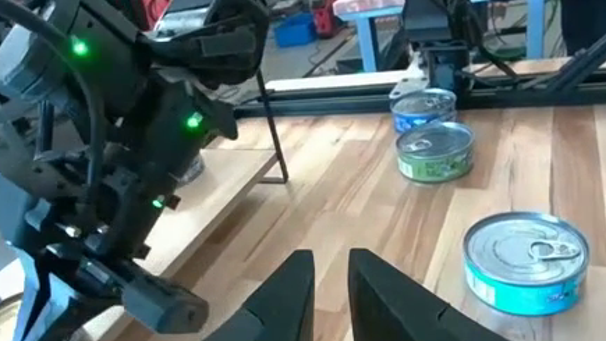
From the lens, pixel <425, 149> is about 50.3cm away.
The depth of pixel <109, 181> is 27.3cm.
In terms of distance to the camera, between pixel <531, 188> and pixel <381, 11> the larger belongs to pixel <381, 11>.
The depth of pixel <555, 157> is 48.9cm.
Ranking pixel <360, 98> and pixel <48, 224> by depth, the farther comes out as pixel <360, 98>.
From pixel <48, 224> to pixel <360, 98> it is 55.0cm.
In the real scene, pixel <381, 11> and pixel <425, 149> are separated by 131.1cm, point to point.
